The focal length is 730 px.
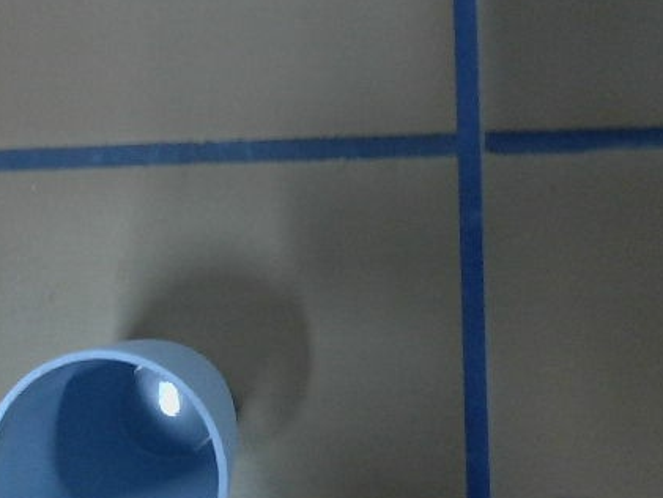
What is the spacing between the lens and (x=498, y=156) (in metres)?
0.293

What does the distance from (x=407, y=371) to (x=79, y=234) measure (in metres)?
0.144

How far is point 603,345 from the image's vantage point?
0.970ft

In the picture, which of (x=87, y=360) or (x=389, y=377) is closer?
(x=87, y=360)

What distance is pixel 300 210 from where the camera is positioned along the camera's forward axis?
293 millimetres

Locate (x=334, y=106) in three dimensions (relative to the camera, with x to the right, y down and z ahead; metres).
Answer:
(0.001, -0.057, 0.292)

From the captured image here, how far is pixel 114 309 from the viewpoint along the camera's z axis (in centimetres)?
29.3

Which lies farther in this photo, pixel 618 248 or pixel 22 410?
pixel 618 248

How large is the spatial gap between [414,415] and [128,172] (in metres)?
0.152

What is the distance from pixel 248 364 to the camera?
0.966ft

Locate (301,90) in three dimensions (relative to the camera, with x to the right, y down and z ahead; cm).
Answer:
(-1.2, -6.4, 29.2)

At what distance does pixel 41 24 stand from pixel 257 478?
206 millimetres

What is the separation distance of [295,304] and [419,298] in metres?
0.050

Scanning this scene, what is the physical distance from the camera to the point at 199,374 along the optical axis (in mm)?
257

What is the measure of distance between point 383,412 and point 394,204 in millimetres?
84

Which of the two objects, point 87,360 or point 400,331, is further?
point 400,331

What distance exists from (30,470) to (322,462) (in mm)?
113

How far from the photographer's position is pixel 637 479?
297mm

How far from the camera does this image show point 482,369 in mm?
296

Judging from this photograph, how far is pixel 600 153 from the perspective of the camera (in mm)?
294

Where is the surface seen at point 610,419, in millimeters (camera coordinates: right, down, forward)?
(109, 67, 296)
